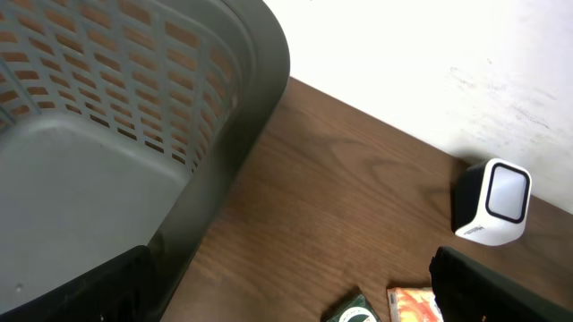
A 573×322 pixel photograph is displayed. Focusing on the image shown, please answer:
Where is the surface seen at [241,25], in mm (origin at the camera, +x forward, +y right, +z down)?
(167, -27, -79)

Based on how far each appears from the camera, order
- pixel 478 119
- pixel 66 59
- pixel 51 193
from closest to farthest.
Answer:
pixel 66 59 < pixel 51 193 < pixel 478 119

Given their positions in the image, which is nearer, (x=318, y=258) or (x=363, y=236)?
(x=318, y=258)

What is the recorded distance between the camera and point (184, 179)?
387 mm

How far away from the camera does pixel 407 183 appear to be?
0.49 m

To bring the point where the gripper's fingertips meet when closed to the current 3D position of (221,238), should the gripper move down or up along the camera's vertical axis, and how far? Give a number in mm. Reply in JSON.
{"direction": "down", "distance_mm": 66}

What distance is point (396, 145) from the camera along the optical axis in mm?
521

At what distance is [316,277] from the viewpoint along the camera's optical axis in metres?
0.39

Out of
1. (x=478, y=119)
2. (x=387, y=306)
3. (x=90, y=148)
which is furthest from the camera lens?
(x=478, y=119)

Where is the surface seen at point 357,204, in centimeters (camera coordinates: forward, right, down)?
(45.1, 10.7, 6.6)

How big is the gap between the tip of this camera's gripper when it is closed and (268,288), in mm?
301

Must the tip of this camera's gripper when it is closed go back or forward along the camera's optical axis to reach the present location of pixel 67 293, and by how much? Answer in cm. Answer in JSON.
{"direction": "back", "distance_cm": 3.0}

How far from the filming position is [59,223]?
331mm

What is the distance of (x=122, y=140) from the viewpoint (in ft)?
1.24

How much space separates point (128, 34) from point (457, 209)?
1.690 ft

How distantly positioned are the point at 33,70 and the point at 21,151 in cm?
11.8

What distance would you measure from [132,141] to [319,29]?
1.007ft

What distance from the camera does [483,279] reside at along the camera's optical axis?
0.232 ft

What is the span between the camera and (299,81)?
1.707 feet

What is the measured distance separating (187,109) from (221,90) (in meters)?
0.06

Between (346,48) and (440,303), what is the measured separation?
0.42 meters

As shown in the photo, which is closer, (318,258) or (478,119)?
(318,258)

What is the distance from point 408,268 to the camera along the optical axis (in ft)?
1.41

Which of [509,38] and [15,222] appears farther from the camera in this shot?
[509,38]

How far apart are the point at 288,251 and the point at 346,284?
9.1cm

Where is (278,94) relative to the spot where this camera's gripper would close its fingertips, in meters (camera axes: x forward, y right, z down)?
(0.057, -0.004, -0.069)

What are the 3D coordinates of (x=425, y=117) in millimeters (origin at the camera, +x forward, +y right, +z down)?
(501, 237, -76)
